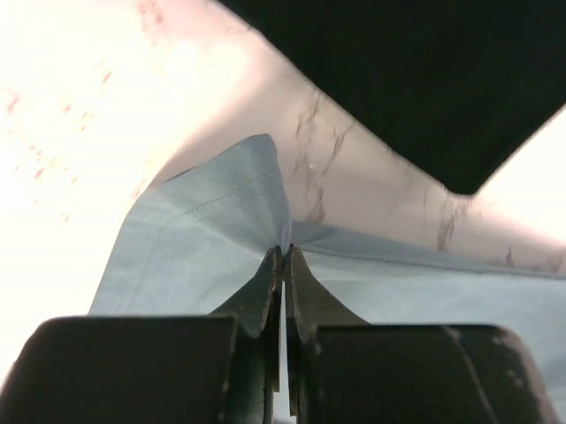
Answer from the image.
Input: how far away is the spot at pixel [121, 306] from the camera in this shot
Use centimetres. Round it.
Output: approx. 23 cm
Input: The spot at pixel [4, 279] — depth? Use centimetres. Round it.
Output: approx. 22 cm
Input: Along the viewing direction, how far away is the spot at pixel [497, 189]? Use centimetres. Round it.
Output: approx. 23 cm
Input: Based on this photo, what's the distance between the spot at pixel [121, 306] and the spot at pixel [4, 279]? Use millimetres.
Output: approx. 72 mm
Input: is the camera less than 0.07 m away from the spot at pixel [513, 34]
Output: no
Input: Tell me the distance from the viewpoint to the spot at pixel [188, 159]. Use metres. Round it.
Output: approx. 0.20 m
